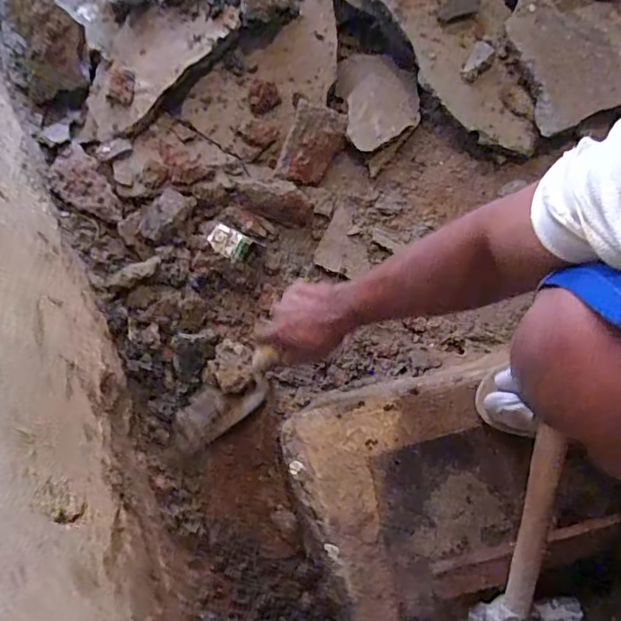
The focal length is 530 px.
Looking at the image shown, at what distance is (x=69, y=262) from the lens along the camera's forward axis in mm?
766

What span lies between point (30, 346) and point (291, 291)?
0.282 meters

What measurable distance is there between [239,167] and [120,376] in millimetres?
365

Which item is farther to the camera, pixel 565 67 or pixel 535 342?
pixel 565 67

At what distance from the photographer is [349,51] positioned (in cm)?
94.4

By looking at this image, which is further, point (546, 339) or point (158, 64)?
point (158, 64)

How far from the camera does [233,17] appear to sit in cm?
82.3

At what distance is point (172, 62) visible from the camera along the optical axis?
2.789 feet

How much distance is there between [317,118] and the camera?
2.754 ft

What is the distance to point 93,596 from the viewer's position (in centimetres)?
48.8

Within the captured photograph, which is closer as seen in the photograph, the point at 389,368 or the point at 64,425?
the point at 64,425

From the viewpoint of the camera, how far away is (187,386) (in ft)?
2.596

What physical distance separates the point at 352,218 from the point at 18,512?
0.591m

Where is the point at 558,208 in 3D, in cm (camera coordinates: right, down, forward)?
(13.1, -5.3, 26.5)

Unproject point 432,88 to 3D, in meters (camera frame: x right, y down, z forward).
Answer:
(0.193, -0.346, 0.813)

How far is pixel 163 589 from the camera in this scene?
25.12 inches

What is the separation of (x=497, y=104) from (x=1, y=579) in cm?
83.9

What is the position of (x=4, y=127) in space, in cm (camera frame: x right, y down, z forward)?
(-41.0, -25.0, 77.5)

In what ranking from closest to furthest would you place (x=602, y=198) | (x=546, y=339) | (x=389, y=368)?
(x=602, y=198) → (x=546, y=339) → (x=389, y=368)

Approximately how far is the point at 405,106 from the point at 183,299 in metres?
0.474

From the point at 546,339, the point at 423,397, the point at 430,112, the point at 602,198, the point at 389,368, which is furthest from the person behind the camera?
the point at 430,112

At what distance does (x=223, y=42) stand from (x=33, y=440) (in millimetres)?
638

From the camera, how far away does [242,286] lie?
2.727ft
